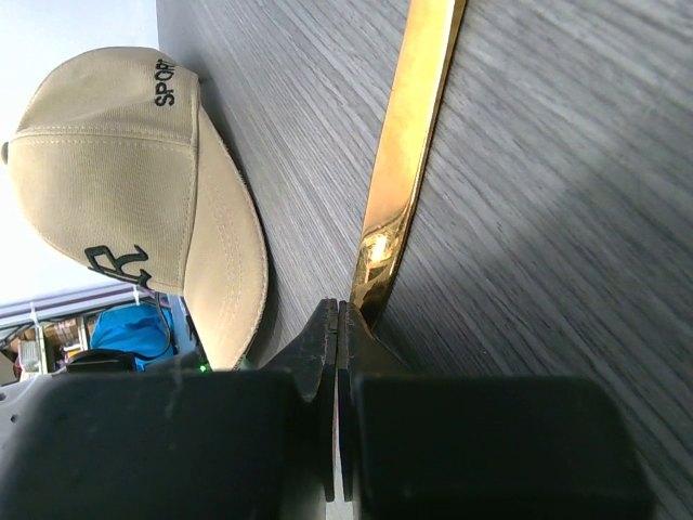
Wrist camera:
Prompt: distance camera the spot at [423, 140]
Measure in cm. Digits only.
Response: 10.2

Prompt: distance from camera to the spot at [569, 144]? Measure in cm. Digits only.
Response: 7.2

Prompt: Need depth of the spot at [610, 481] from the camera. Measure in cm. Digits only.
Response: 3.0

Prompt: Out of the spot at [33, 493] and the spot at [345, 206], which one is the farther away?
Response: spot at [345, 206]

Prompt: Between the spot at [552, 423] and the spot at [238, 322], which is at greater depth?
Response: spot at [238, 322]

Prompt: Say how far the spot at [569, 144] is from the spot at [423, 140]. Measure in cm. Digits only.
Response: 3.6

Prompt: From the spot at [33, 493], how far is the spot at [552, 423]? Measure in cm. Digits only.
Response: 3.8

